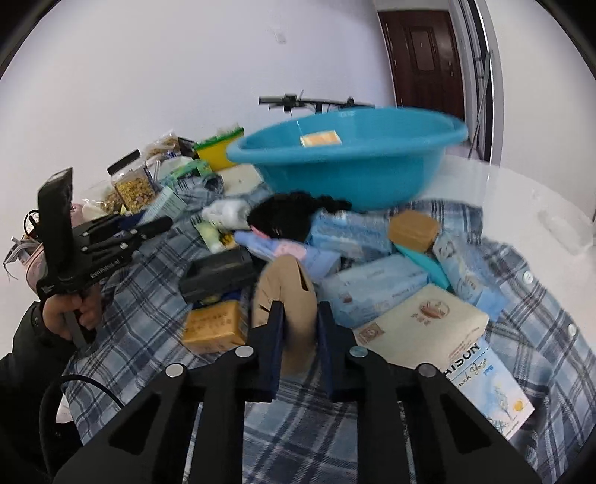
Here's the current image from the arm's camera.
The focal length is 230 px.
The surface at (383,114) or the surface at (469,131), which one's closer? surface at (383,114)
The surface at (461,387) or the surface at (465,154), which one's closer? surface at (461,387)
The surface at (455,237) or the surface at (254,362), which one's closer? surface at (254,362)
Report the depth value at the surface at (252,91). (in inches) 37.9
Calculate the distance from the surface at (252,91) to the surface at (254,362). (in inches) 49.1
